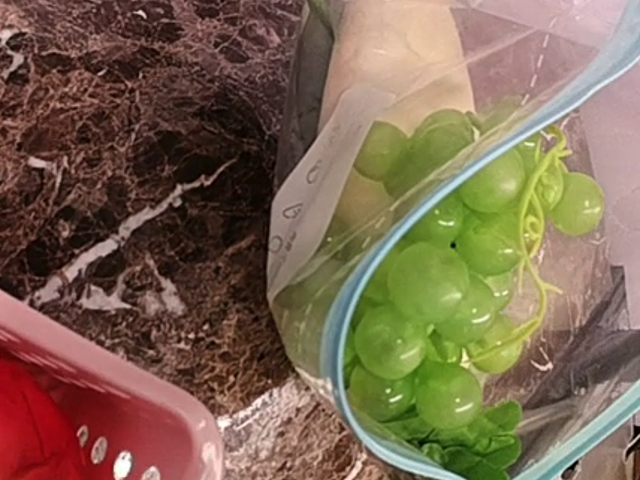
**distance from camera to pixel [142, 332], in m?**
0.186 m

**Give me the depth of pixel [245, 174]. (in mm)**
229 mm

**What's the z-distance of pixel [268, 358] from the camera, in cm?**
22.6 cm

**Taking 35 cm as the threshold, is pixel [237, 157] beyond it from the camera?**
nope

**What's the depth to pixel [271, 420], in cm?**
22.3 cm

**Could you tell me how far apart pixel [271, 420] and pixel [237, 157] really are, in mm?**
120 mm

